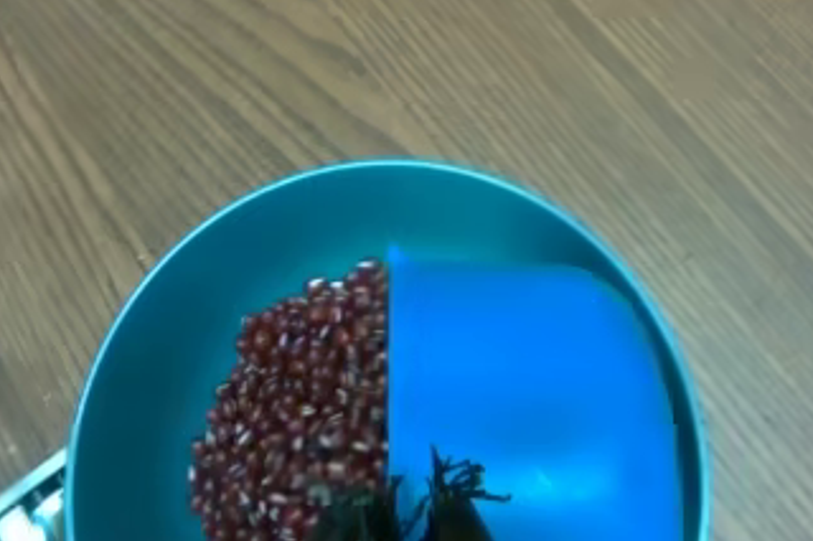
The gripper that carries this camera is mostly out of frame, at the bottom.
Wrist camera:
Prompt: Forward distance along the gripper's axis, fingertips to the bowl at x=146, y=440?
[A] 123 millimetres
[B] 416 millimetres
[C] 762 millimetres
[D] 226 millimetres
Response: [A] 123 millimetres

Prompt: Check: the bowl at x=146, y=440 lies to the left of the end effector?
[A] No
[B] Yes
Response: [B] Yes

